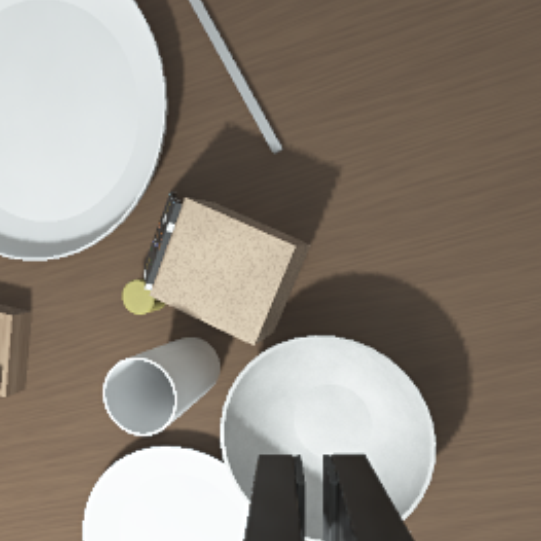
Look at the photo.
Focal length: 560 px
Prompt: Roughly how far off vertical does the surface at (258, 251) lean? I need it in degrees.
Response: 90

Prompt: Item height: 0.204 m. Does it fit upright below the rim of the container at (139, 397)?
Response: no

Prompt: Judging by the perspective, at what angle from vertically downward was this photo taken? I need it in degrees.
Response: 15

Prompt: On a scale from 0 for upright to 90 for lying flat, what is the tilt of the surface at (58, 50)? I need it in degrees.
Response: 90

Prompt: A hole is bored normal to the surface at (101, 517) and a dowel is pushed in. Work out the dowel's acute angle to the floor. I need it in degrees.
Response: 66

